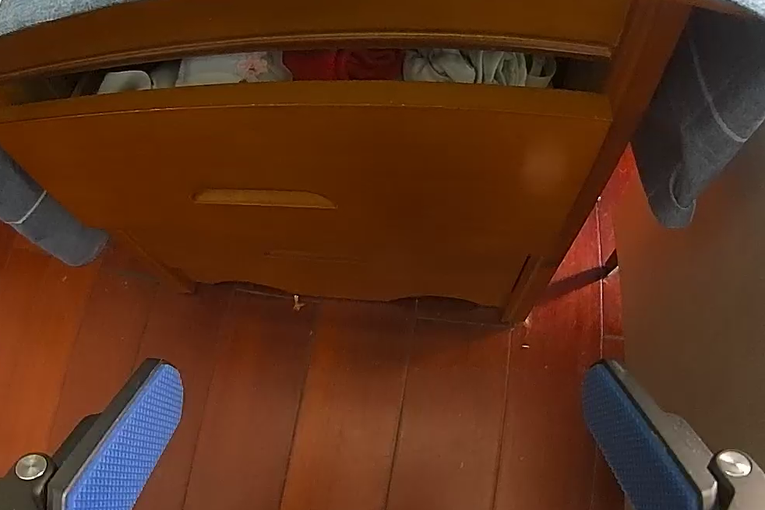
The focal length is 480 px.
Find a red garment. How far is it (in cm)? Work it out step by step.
Location: (309, 65)
Edge pixels: (284, 65), (402, 64)
Size in the image = sqrt((402 - 284)^2 + (65 - 64)^2) = 118 px
Actual size: about 6.9 cm
Distance = focal length * actual size / size in the image = 480 * 6.9 / 118 = 28.1 cm
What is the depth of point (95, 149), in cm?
27.1
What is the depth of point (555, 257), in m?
0.38
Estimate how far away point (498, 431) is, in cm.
48.9
